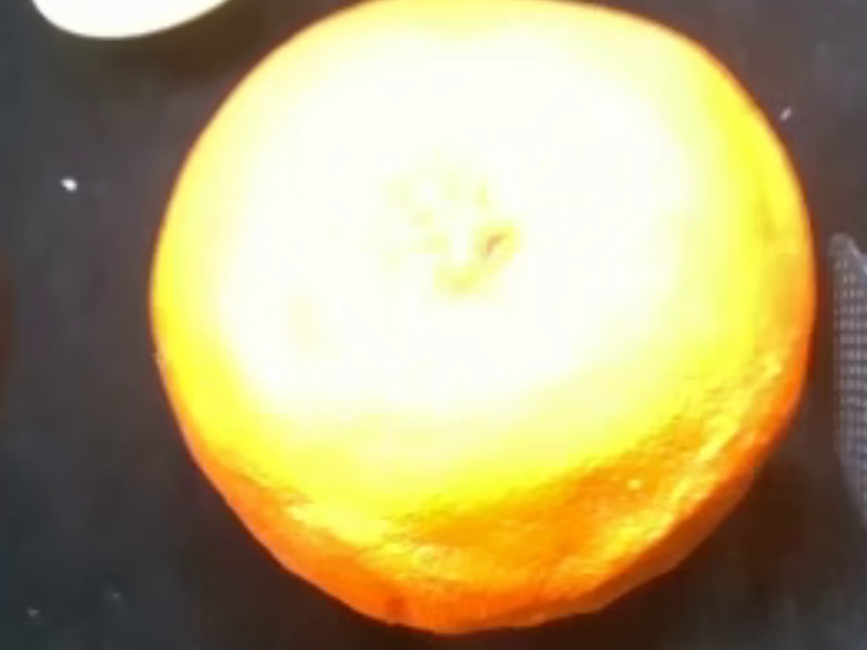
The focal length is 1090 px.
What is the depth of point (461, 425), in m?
0.10
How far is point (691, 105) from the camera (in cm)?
11.0
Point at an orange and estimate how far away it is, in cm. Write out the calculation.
Location: (478, 305)
Edge pixels: (151, 310), (811, 310)
Apparent span = 811 - 151 = 660 px
Real span: about 6.9 cm
Depth = focal length * real span / apparent span = 1090 * 6.9 / 660 = 11.4 cm
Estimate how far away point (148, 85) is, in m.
0.18
